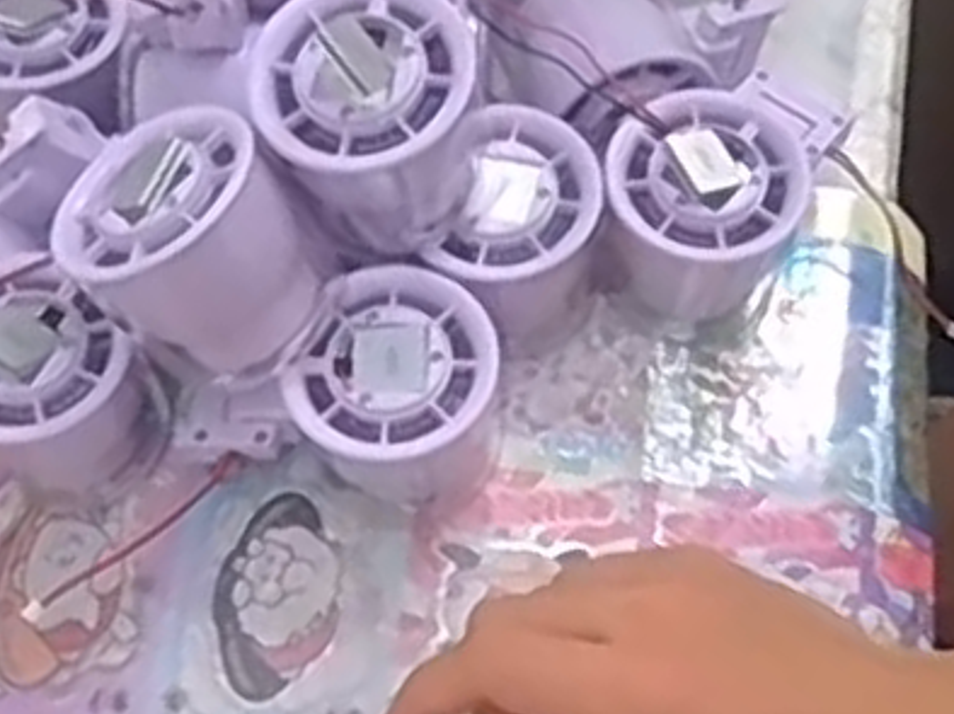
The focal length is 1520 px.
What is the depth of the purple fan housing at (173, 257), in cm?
41.0
